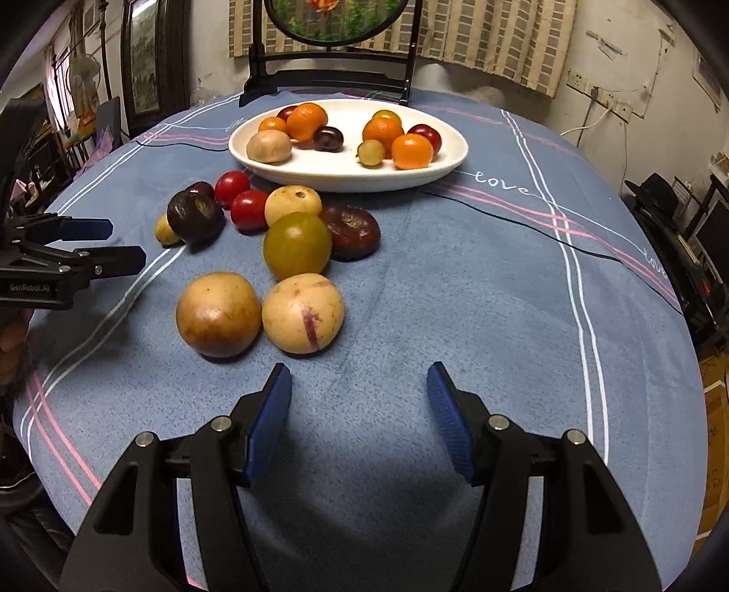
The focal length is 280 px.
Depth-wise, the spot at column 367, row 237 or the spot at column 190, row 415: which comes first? the spot at column 190, row 415
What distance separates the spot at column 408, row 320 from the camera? ~15.1 cm
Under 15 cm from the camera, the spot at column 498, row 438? yes
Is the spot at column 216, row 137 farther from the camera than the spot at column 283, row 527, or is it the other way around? the spot at column 216, row 137
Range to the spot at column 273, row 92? ~51.2 cm
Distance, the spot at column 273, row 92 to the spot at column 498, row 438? ~73.5 cm
